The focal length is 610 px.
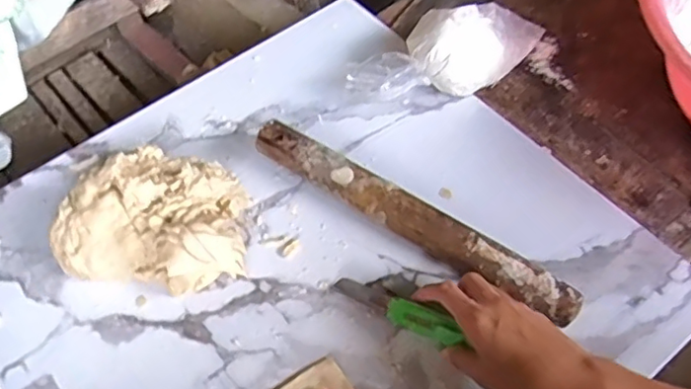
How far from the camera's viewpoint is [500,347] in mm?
400

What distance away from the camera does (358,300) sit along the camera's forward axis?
1.632 ft

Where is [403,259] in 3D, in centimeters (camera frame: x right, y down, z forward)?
(4.9, 5.5, 51.8)

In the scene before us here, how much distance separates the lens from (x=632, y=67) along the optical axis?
0.635 meters

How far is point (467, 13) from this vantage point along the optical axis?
0.591 metres

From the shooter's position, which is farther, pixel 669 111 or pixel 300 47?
pixel 300 47

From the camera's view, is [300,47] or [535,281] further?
[300,47]

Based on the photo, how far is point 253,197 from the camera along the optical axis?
56.5 centimetres

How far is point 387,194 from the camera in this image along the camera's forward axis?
0.515 metres

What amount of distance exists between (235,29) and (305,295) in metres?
0.718

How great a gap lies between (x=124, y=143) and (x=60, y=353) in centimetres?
21.3

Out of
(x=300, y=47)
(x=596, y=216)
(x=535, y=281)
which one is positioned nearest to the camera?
(x=535, y=281)

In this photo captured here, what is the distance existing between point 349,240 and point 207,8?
0.756 m

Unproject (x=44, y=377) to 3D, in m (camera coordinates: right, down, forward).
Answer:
(-0.237, 0.145, 0.480)

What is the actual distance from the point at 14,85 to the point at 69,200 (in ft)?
1.612

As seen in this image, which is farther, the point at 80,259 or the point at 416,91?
the point at 416,91

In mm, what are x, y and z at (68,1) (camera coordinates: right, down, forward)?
(-467, -325, 1024)

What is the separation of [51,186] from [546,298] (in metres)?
0.459

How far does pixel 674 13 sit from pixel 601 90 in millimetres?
101

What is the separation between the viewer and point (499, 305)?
41.7cm

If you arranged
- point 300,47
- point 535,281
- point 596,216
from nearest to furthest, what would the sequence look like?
point 535,281 < point 596,216 < point 300,47

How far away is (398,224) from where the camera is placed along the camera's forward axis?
0.511 meters

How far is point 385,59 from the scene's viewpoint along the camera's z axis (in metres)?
0.581
